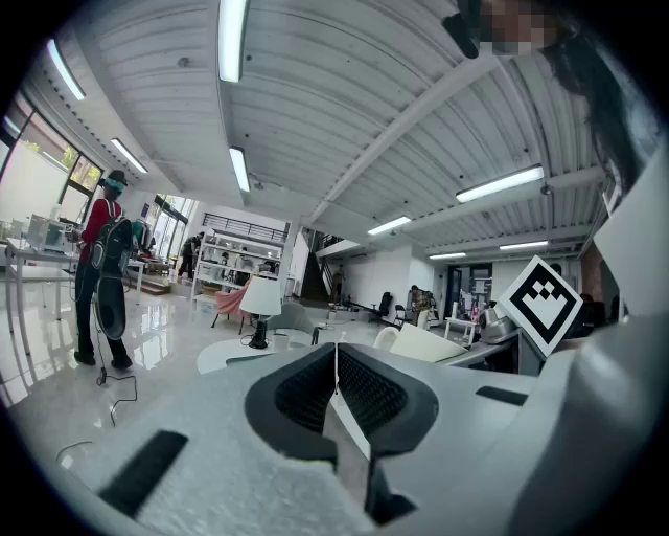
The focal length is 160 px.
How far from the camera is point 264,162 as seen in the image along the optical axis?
2.346 meters

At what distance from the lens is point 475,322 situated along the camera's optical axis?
2086mm

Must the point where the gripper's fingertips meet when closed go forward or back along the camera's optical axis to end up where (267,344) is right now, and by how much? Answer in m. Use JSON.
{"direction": "forward", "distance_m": 0.641}

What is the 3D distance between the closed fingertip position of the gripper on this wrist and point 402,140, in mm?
2346

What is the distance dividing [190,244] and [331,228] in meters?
4.128

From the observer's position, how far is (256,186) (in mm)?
2533

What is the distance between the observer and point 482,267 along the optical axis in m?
4.537

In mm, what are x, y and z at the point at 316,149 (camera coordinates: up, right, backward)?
(1712, -285, -1987)

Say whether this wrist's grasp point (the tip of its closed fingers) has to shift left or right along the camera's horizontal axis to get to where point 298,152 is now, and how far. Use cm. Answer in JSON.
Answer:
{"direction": "left", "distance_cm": 57.9}

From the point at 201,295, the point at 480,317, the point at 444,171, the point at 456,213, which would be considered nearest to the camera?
the point at 444,171

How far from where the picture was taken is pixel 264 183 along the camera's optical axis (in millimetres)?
2713

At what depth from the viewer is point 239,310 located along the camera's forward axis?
2.229 meters

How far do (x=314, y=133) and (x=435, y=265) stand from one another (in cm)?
546.4

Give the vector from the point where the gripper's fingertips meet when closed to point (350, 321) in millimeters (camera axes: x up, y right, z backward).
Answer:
(-1628, 444, -4518)

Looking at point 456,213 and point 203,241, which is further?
point 203,241

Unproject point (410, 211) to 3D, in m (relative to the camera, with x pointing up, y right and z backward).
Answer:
(1.218, 1.661, -3.236)

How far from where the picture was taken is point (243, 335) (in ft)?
7.139

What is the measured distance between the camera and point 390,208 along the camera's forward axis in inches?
129.72

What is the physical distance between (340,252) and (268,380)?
5724mm

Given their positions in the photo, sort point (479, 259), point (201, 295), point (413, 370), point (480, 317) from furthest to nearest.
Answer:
point (479, 259), point (201, 295), point (480, 317), point (413, 370)

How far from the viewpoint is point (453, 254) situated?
159.37 inches

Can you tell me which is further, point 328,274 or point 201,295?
point 328,274

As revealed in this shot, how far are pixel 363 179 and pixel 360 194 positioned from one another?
17.87 inches

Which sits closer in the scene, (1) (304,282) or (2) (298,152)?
(2) (298,152)

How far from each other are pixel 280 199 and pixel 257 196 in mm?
616

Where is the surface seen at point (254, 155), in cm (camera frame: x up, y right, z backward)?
(186.9, -136.6, -216.4)

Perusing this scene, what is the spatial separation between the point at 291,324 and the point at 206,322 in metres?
1.905
